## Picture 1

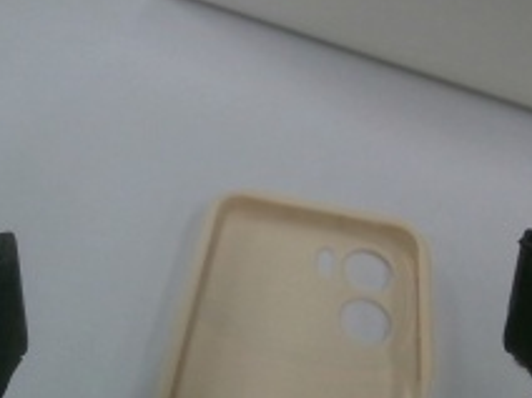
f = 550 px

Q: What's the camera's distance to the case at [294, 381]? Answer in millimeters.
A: 171 mm
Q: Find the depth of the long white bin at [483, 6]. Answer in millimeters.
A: 243 mm
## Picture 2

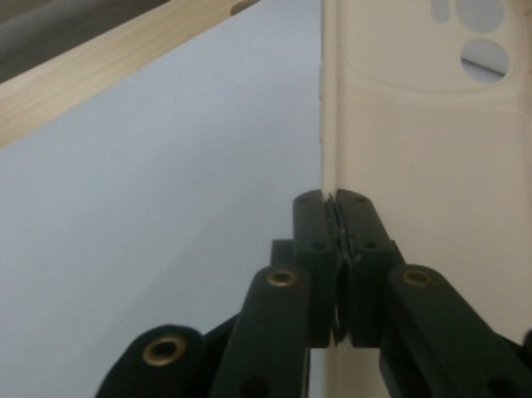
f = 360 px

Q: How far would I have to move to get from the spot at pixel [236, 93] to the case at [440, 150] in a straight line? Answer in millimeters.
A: 179 mm
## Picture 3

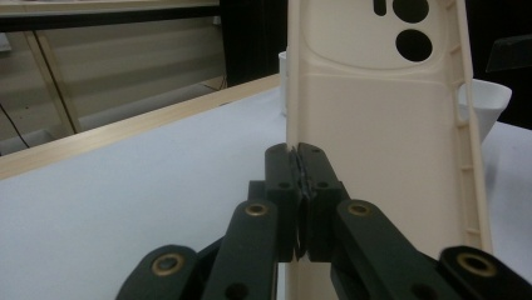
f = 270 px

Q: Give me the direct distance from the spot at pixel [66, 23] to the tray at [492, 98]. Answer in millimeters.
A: 1091 mm
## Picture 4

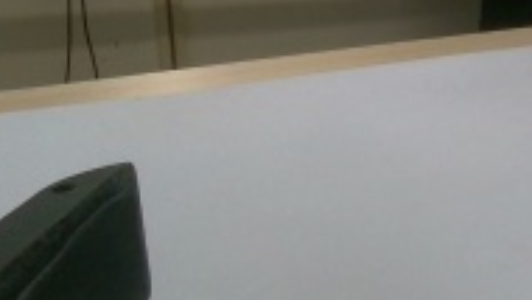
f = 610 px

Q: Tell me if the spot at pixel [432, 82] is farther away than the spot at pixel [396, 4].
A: No
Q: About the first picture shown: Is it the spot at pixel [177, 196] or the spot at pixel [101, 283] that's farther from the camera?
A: The spot at pixel [177, 196]
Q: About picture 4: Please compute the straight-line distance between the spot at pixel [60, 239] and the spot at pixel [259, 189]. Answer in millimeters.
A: 243 mm
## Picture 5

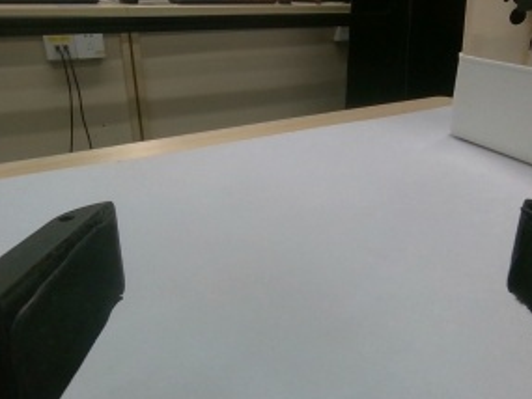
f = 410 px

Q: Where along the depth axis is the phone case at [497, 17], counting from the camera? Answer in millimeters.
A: 429 mm
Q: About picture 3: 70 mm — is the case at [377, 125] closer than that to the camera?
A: No
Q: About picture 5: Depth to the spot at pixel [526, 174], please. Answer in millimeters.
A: 391 mm
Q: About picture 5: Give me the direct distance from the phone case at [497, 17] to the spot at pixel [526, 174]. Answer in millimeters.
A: 178 mm
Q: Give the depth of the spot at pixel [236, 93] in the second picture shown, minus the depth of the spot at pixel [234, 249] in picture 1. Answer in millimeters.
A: 59 mm
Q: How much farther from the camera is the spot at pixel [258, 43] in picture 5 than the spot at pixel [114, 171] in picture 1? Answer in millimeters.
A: 1389 mm
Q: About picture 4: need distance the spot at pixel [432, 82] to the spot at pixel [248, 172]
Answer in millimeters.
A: 179 mm
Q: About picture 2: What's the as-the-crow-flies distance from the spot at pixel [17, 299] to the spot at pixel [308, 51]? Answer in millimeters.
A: 247 mm
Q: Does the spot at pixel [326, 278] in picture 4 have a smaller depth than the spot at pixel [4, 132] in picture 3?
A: Yes
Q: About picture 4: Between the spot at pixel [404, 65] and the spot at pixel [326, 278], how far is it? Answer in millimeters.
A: 256 mm
